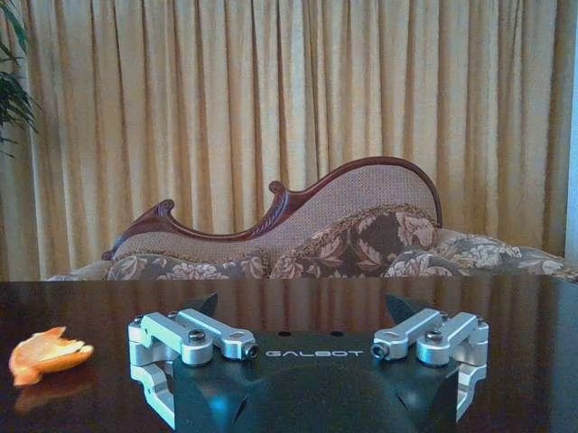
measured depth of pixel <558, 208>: 7.3 feet
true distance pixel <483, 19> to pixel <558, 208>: 4.2 feet
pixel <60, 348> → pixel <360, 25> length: 7.9 feet
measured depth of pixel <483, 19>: 7.1 feet
